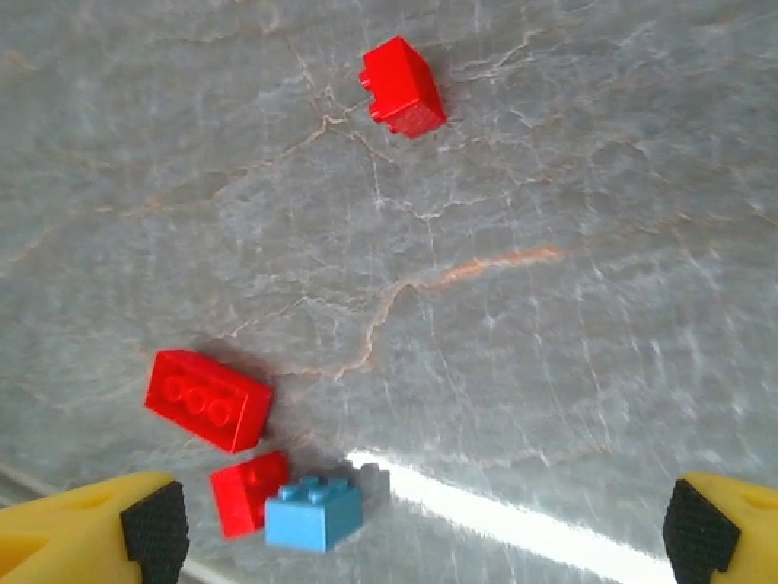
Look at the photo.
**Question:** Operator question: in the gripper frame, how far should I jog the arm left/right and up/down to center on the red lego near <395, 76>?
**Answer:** 0.012 m left, 0.046 m up

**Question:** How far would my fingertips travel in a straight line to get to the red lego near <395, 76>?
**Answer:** approximately 0.190 m

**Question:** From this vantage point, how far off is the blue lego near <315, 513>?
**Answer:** approximately 0.244 m

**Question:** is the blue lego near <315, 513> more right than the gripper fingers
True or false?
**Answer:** false

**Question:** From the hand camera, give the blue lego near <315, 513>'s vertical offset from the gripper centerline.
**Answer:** 0.123 m down

